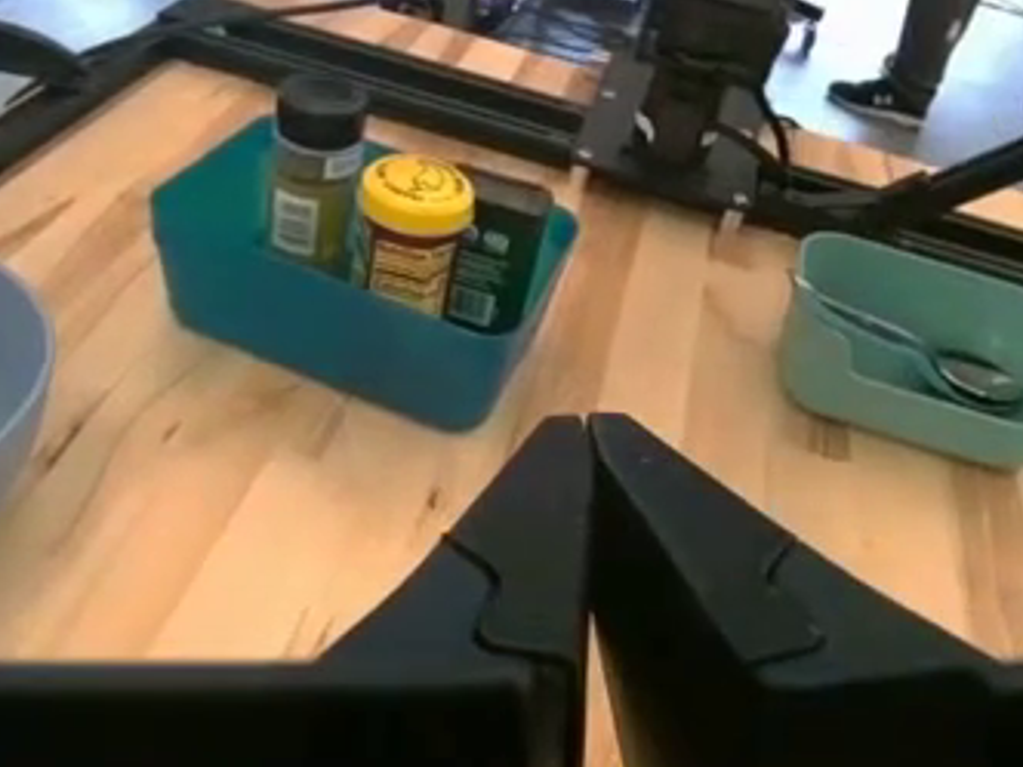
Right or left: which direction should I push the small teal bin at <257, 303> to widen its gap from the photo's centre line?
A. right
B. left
B
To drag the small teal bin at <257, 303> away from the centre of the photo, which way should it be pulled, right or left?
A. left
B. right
A
